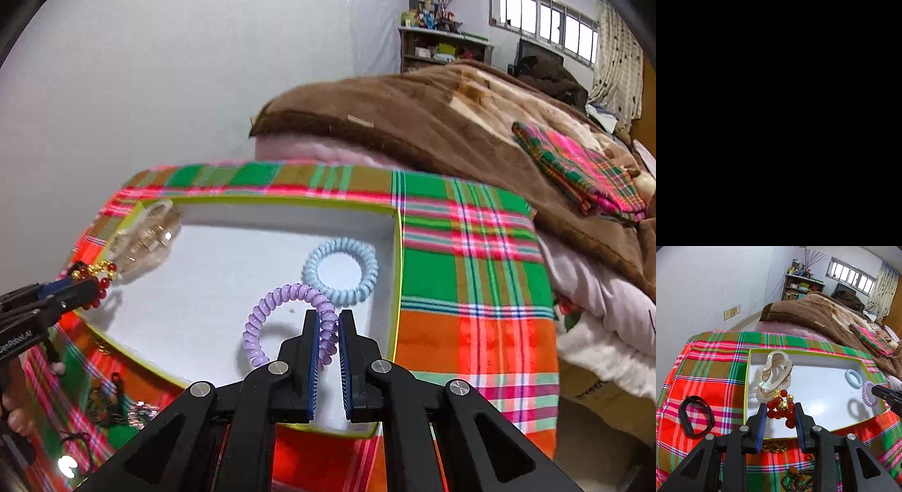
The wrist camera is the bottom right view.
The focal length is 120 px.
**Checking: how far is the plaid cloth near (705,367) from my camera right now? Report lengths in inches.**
About 7.7 inches.

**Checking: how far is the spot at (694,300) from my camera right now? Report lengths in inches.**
About 19.9 inches.

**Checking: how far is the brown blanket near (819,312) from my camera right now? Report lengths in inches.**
About 18.9 inches.

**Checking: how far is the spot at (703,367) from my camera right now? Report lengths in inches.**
About 7.7 inches.

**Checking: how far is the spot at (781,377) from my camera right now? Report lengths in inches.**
About 6.5 inches.

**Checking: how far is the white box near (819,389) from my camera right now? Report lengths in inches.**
About 8.1 inches.

